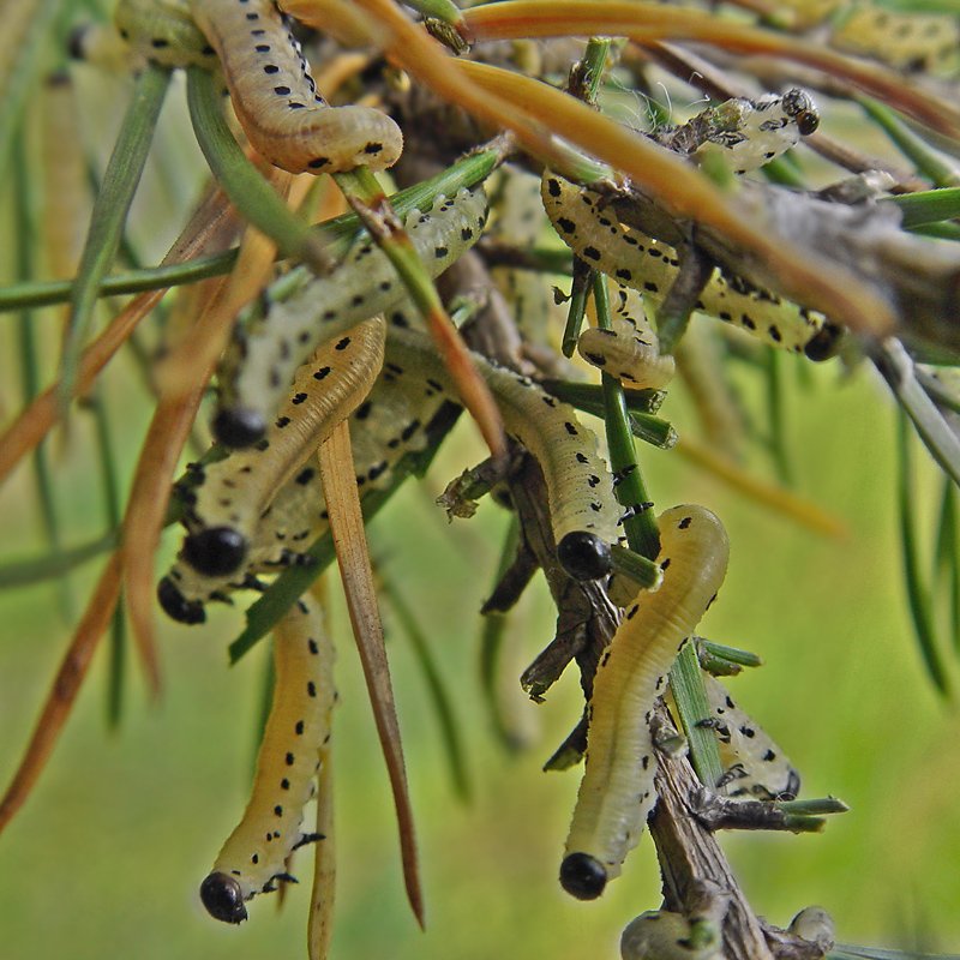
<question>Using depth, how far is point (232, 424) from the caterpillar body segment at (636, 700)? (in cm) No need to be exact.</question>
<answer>3 centimetres</answer>
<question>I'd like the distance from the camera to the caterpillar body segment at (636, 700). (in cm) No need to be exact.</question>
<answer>8 centimetres</answer>
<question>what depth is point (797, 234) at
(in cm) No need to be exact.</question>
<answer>6 centimetres</answer>
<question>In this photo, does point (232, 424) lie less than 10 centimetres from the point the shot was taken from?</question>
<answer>Yep</answer>
